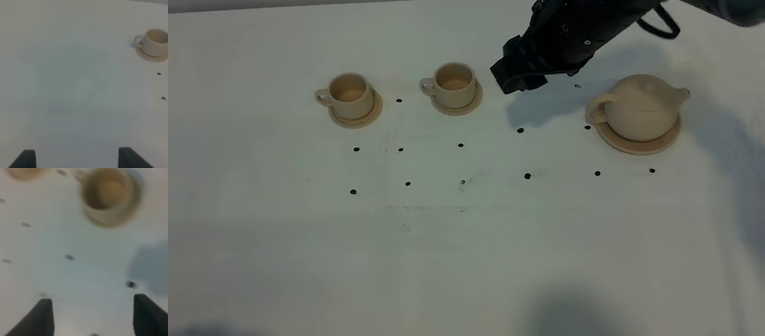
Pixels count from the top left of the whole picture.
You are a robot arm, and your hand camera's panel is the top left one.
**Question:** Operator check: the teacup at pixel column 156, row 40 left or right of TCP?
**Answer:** right

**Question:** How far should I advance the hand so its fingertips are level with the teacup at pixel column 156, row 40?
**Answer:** 13.7 inches

